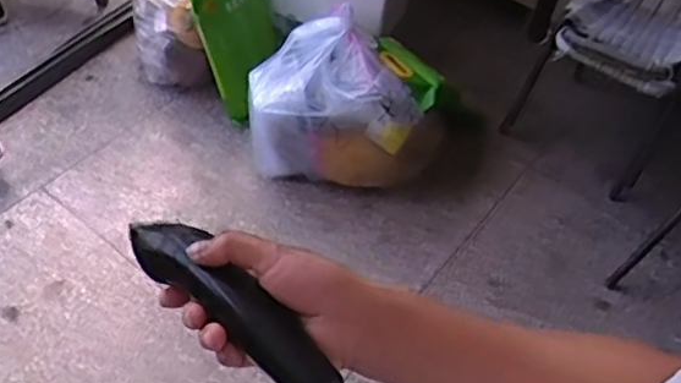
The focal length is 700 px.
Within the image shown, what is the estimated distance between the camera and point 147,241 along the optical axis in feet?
1.475

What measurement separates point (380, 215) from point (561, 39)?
64.6 centimetres

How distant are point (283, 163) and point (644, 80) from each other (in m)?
0.888

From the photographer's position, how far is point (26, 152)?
1762 mm

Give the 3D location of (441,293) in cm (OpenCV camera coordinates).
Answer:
(23.5, 23.6, 165.9)

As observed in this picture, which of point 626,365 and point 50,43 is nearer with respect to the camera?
point 626,365

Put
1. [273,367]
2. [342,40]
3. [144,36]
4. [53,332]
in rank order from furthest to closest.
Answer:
1. [144,36]
2. [342,40]
3. [53,332]
4. [273,367]

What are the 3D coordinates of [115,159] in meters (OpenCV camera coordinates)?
(-0.588, -0.083, 1.805)

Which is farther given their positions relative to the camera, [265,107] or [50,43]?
[50,43]

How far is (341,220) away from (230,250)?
136.9 centimetres

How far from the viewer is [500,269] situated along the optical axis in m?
1.729

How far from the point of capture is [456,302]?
165.4 cm

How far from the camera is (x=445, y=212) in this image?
1.820 metres

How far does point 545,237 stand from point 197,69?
1.016m

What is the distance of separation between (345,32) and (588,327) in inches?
35.31

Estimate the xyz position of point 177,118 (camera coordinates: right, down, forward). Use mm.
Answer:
(-450, -203, 1918)

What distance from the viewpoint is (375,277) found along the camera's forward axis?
1680 mm

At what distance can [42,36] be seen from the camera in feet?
6.708

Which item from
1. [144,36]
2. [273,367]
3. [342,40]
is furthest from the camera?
[144,36]

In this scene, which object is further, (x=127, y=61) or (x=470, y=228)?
(x=127, y=61)

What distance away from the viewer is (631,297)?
1732mm

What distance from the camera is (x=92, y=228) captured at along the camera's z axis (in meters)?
1.657

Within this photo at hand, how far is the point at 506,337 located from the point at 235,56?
1543 mm
